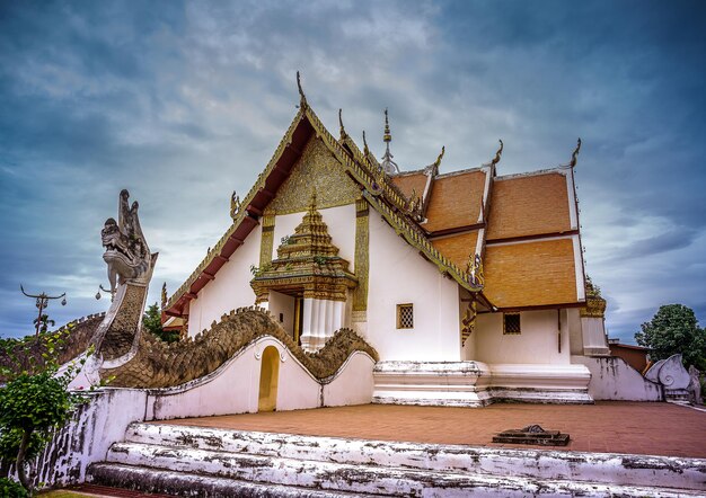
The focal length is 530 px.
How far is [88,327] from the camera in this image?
5199 millimetres

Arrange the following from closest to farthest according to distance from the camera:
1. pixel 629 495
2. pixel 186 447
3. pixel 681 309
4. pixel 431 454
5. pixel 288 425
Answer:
1. pixel 629 495
2. pixel 431 454
3. pixel 186 447
4. pixel 288 425
5. pixel 681 309

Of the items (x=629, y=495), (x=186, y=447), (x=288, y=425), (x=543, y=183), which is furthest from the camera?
(x=543, y=183)

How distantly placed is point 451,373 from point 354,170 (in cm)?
422

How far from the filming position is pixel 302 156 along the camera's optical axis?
38.6 feet

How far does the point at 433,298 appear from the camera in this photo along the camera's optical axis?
379 inches

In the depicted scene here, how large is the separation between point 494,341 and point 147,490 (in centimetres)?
832

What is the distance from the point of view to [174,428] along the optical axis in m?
4.11

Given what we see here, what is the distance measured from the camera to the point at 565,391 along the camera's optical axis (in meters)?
9.97

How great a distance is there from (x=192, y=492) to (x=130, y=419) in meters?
1.28

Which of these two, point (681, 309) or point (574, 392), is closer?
point (574, 392)

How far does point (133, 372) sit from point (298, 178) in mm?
7561

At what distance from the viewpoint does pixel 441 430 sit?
4816mm

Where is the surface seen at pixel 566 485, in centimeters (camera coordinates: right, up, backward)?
(113, -125, -281)

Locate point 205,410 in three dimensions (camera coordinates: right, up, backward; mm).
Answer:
(-1497, -1646, -5387)

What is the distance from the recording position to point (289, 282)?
10.0m

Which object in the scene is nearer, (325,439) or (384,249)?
(325,439)

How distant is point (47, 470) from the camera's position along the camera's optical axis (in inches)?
138

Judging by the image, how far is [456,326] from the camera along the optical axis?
927cm

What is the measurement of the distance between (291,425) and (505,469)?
7.64ft

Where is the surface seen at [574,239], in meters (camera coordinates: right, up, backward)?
(4.47, 0.19, -10.68)

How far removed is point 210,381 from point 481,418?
3314 millimetres

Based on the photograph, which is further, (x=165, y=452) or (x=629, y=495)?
(x=165, y=452)
